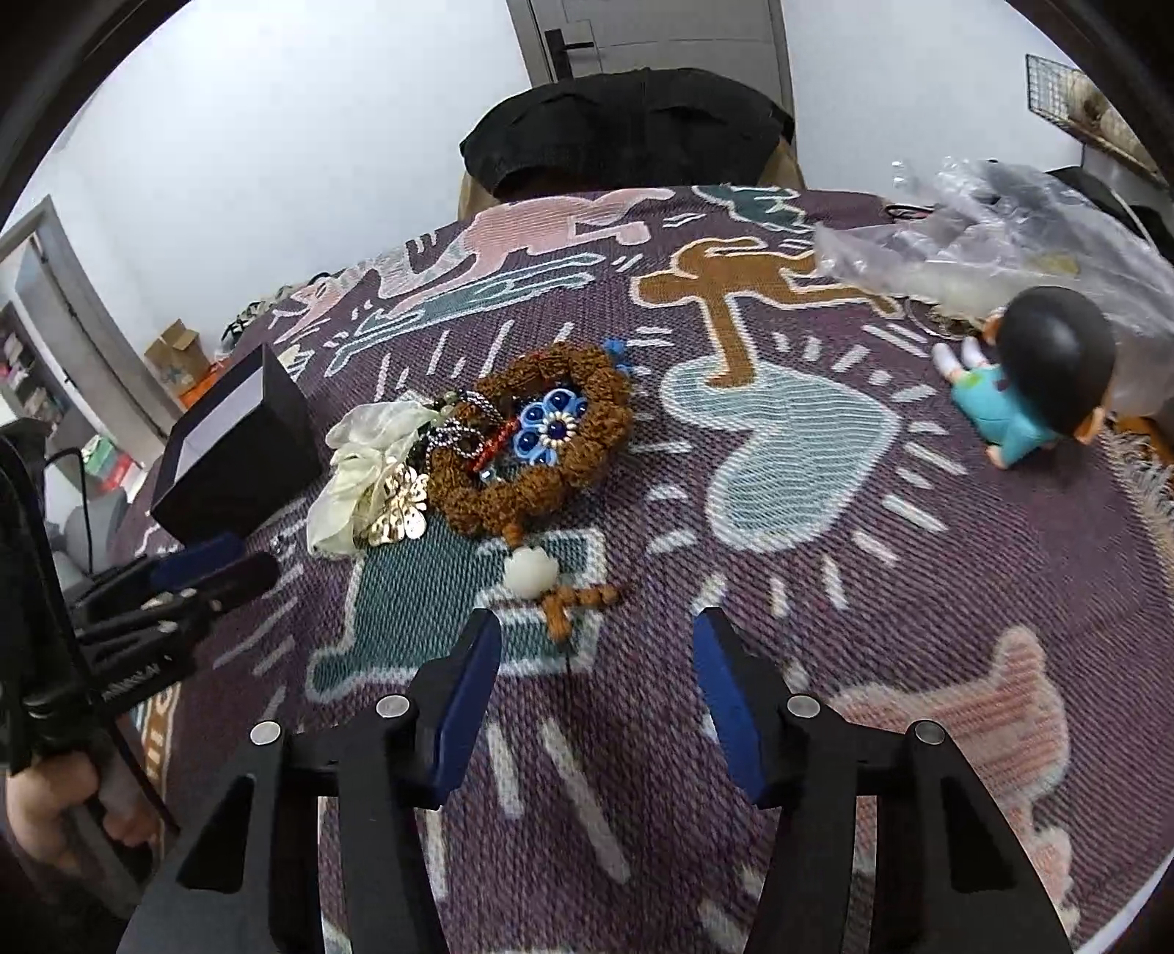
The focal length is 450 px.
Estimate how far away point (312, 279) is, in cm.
145.5
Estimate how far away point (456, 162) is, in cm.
123.7
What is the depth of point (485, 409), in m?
0.19
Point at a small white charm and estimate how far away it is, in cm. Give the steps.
Location: (532, 571)
Endpoints: (504, 572), (558, 575)
Size in the image = sqrt((558 - 504)**2 + (575 - 572)**2) = 54 px
Real size ~ 1.9 cm
Depth = focal length * real size / size in the image = 450 * 1.9 / 54 = 15.8 cm
